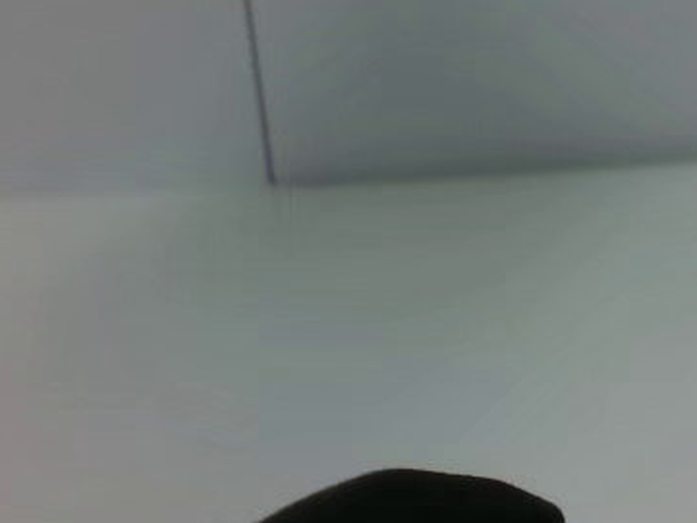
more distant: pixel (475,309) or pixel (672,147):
Pixel (672,147)
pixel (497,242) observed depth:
74.6 centimeters
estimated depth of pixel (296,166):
97.2 centimeters
